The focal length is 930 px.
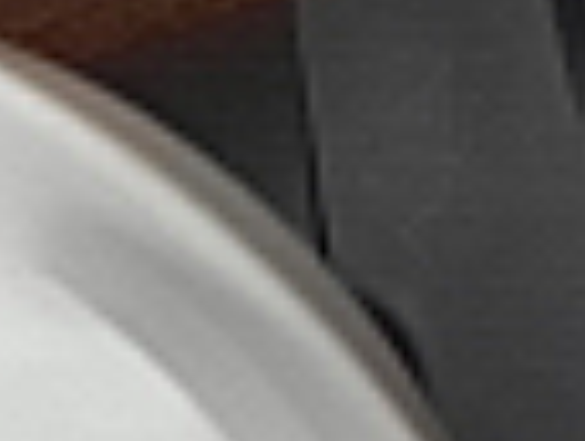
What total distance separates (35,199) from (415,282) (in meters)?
0.33

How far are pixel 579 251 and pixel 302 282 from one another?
32.4 centimetres

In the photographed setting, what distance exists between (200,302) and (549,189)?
0.34 metres

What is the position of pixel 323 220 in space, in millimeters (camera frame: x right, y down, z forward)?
(14, 0, 456)

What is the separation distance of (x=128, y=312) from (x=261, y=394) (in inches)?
0.84

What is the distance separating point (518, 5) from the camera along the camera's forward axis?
44.7 cm

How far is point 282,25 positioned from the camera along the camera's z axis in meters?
0.56

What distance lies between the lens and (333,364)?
10.8 cm

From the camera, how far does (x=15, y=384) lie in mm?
146

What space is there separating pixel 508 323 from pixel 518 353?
1.4 centimetres

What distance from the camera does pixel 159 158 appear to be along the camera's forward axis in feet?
0.36

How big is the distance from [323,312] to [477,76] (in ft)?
1.16

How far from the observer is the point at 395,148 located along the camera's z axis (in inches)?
17.81

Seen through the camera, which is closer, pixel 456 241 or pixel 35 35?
pixel 456 241

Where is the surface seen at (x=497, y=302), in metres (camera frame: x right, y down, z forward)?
(0.091, 0.037, 0.420)

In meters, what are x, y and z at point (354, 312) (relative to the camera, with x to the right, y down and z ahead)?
(0.008, 0.012, 0.117)

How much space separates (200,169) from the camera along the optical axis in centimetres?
11.6

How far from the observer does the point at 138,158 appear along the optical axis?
107mm

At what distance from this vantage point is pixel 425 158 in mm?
446
